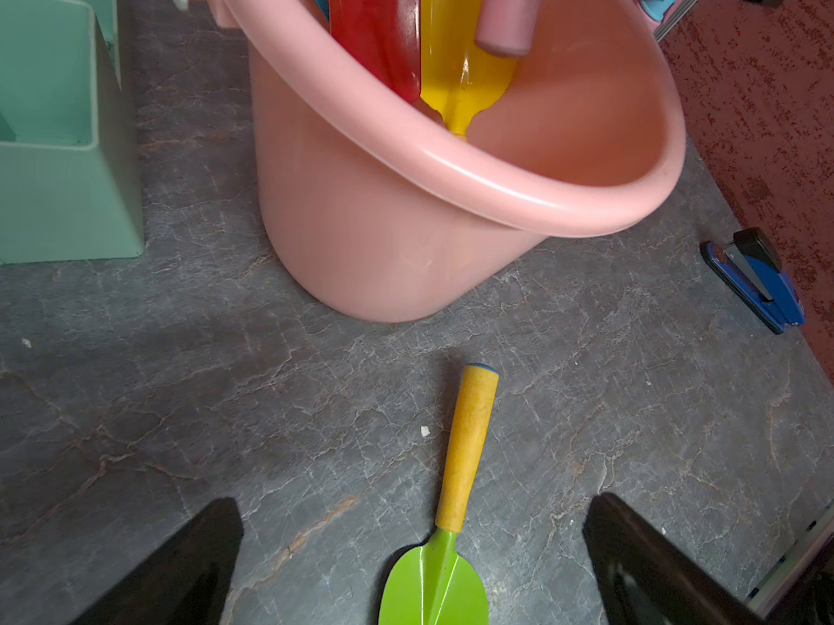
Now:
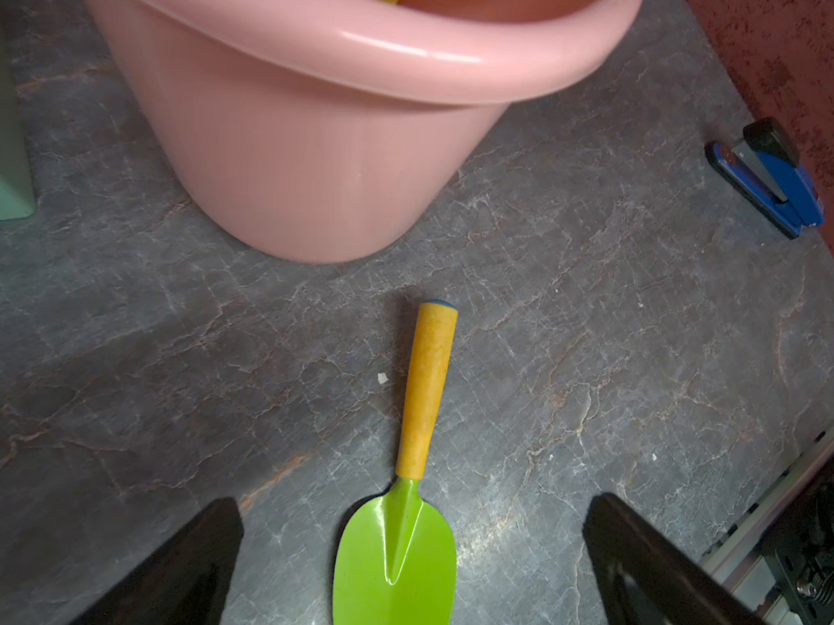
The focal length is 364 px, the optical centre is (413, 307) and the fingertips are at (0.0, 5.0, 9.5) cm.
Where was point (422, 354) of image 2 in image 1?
[467, 412]
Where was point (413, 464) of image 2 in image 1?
[453, 517]
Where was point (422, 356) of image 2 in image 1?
[467, 414]
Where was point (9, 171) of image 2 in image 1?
[135, 219]
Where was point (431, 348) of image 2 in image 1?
[476, 408]
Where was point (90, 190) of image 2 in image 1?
[189, 238]
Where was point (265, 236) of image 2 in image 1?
[336, 294]
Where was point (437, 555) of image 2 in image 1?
[469, 610]
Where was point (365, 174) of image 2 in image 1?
[435, 262]
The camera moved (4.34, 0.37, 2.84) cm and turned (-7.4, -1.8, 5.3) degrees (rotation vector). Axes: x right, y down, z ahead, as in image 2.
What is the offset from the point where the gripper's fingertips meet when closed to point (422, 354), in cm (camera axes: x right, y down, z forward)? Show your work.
Same point in image 1: (467, 412)
Lens distortion: small
With the camera's turn undone = (467, 412) rotated by (7.4, 1.8, -5.3) degrees = (484, 357)
Disparity in x = 484 − 422 = 62 px
Pixels from centre = 484 − 413 = 71 px
Depth = (focal length × move right − pixels from centre × move ahead) / disparity = (364 × 4.34 − 71 × 2.84) / 62 = (1579.76 − 201.64) / 62 = 1378.12 / 62 = 22.2 cm
Right of the camera ≈ 0.6 cm
Down from the camera ≈ 2.7 cm
From the fingertips = (right, down, depth) − fingertips = (0.6, 2.7, 22.2) − (0.0, 5.0, 9.5) = (0.6, -2.3, 12.7) cm
Between the fingers? no
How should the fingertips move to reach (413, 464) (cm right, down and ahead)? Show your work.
Same point in image 1: (453, 517)
Lens distortion: small
With the camera's turn undone = (453, 517) rotated by (7.4, 1.8, -5.3) degrees = (478, 455)
Disparity in x = 478 − 413 = 65 px
Pixels from centre = 478 − 413 = 65 px
Depth = (focal length × move right − pixels from centre × move ahead) / disparity = (364 × 4.34 − 65 × 2.84) / 65 = (1579.76 − 184.6) / 65 = 1395.16 / 65 = 21.5 cm
Right of the camera ≈ 0.0 cm
Down from the camera ≈ 8.7 cm
From the fingertips = (right, down, depth) − fingertips = (0.0, 8.7, 21.5) − (0.0, 5.0, 9.5) = (0.0, 3.7, 12.0) cm
Between the fingers? no
